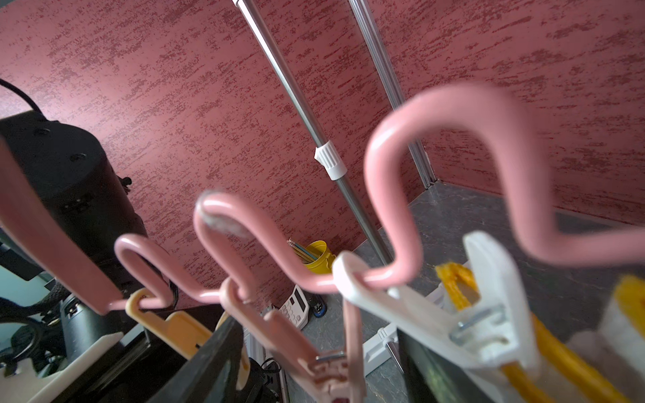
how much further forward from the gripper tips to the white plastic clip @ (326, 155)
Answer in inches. 9.8
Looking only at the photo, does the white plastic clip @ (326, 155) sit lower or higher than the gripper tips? higher
